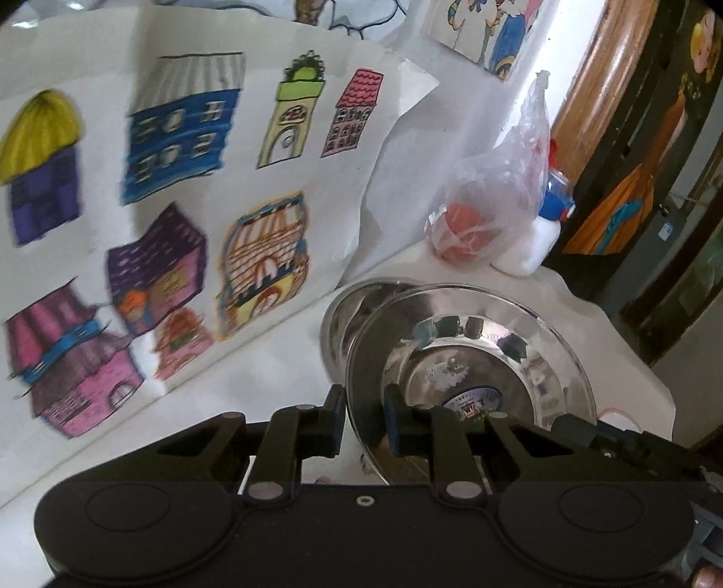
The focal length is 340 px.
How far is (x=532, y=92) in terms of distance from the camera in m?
0.298

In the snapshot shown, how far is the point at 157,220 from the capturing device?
0.424ft

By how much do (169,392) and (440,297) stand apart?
0.193 meters

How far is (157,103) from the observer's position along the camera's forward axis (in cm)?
9.2

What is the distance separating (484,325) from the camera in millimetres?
191

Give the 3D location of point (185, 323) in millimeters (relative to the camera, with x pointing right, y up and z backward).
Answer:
(-110, -7, -186)

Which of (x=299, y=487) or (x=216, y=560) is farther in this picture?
(x=299, y=487)

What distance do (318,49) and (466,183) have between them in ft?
0.894

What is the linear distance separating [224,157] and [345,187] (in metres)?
0.117

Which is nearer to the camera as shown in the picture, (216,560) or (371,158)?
(216,560)

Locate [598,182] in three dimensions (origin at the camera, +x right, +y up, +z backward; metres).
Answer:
(0.536, 0.297, -0.595)

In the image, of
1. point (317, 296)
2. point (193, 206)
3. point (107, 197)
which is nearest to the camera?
point (107, 197)

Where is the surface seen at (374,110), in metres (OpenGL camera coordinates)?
(0.007, 0.137, -0.201)

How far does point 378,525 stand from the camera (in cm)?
5.0

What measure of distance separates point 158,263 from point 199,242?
0.026 m

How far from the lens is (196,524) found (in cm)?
4.6

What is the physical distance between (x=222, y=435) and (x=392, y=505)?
5.1 centimetres

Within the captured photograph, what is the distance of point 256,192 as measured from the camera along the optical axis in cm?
17.4

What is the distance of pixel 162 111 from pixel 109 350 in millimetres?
126

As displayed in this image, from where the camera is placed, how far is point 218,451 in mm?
74

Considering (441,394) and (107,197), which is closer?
(107,197)

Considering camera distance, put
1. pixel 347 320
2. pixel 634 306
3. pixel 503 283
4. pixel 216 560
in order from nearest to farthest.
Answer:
1. pixel 216 560
2. pixel 347 320
3. pixel 503 283
4. pixel 634 306

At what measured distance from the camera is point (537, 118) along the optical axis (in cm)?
30.1
